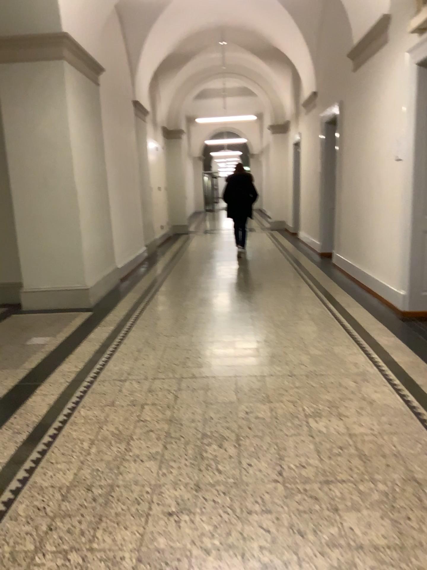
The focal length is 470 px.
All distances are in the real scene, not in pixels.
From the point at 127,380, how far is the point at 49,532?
1521 mm

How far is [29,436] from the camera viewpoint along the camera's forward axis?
270cm

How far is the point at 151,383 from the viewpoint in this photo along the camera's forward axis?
132 inches

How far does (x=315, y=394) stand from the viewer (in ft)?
10.2

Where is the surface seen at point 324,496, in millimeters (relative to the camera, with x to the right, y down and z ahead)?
(499, 968, 2092)

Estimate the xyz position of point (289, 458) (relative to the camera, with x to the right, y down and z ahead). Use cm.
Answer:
(39, 91, 238)

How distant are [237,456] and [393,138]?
3947 mm

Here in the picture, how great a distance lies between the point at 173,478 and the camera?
2254 mm

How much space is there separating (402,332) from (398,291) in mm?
747

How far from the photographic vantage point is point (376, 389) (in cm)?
313

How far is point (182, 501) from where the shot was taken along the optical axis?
6.86 feet

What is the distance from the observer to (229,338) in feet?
14.1

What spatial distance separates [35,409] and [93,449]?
0.71 m

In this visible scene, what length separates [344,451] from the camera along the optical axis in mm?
2422

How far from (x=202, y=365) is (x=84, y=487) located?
62.0 inches

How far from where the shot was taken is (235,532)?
189 centimetres

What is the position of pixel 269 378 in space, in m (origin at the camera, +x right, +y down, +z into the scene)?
(0.41, 0.72, 3.37)

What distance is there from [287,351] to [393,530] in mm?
2079
